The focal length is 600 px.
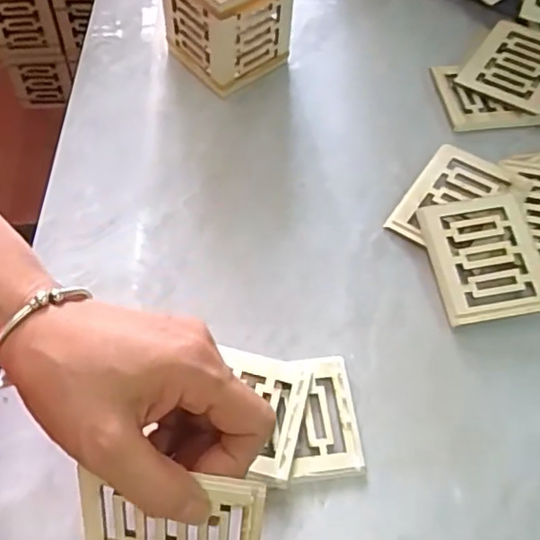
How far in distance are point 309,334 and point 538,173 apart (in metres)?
0.196

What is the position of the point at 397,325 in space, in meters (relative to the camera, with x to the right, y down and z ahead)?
(0.077, 0.033, 0.362)

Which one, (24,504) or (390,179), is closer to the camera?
(24,504)

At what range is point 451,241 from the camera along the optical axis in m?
0.377

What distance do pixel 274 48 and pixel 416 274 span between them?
0.201 m

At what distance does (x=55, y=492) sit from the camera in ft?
0.994

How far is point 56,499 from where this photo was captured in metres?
0.301

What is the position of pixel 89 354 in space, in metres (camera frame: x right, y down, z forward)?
(-0.070, 0.033, 0.233)

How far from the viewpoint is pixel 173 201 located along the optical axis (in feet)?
1.296

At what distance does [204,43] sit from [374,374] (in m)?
0.255

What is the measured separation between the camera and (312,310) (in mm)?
366

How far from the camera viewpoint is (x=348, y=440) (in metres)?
0.324

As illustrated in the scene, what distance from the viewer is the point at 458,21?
1.627ft

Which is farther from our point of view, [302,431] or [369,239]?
[369,239]

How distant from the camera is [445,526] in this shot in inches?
12.08

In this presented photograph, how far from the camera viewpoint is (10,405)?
32.4 cm

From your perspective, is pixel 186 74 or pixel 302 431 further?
pixel 186 74

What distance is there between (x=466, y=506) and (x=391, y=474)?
1.62 inches

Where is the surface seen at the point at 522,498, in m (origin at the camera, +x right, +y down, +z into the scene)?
(0.132, 0.120, 0.315)

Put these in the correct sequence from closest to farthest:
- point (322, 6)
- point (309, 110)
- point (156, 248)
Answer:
point (156, 248)
point (309, 110)
point (322, 6)

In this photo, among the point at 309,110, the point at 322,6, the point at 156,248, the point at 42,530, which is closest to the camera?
the point at 42,530

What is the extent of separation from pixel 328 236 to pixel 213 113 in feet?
0.426

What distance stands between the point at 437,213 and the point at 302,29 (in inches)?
7.95
